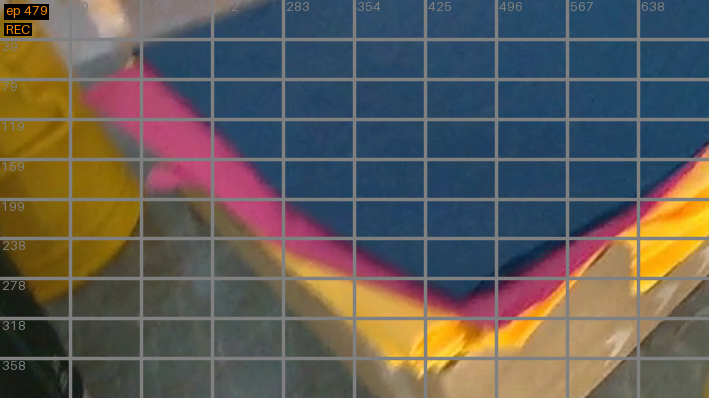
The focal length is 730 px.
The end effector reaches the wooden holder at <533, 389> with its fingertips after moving 5.1 centimeters to the right, 7.6 centimeters down and 6.8 centimeters forward.
